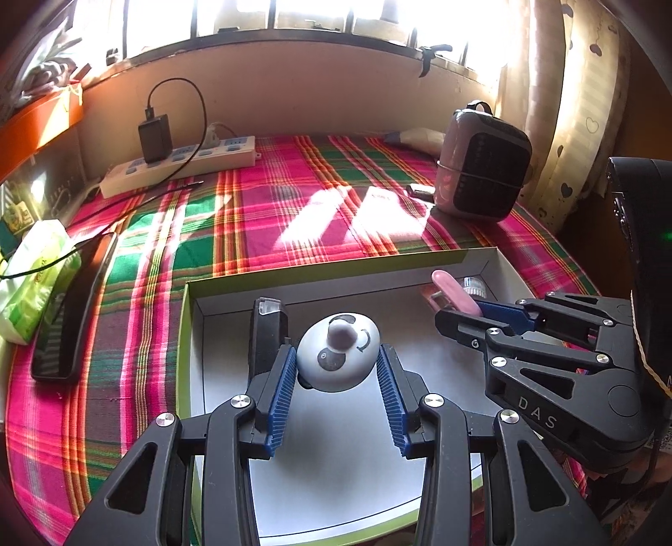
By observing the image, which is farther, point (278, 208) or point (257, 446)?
point (278, 208)

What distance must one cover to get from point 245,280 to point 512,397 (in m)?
0.149

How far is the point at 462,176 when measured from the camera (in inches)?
9.24

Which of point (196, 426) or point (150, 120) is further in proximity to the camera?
point (150, 120)

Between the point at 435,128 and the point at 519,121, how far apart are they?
197 millimetres

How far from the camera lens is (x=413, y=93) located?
40.7 centimetres

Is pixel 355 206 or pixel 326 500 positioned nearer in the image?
pixel 326 500

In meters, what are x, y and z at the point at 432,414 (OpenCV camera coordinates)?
(0.031, 0.041, 0.071)

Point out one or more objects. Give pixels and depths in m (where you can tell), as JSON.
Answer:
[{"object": "white panda-faced round toy", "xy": [338, 353], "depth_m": 0.108}, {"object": "green tissue pack", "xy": [34, 278]}, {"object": "dark phone", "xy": [72, 311]}, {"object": "shallow open box", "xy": [336, 275], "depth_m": 0.165}]

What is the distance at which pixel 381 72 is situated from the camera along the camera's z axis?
14.39 inches

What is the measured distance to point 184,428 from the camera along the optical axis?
0.214 ft

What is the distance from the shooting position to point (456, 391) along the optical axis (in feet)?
0.470

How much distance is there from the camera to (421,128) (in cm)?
42.5

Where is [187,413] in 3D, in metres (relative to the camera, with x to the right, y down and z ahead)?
(-0.069, 0.059, 0.095)

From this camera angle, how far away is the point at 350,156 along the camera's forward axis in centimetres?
37.4

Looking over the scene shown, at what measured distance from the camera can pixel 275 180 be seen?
11.51 inches

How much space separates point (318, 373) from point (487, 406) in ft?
0.391

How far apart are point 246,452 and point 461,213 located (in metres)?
0.300
